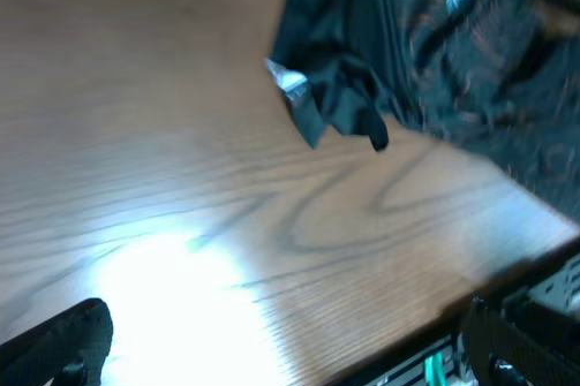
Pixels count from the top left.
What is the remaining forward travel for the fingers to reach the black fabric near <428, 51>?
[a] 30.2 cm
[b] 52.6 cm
[a] 30.2 cm
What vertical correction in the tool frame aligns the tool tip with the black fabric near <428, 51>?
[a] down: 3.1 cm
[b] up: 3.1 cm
[b] up: 3.1 cm
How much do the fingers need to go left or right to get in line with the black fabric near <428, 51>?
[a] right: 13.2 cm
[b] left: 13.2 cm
[a] right: 13.2 cm
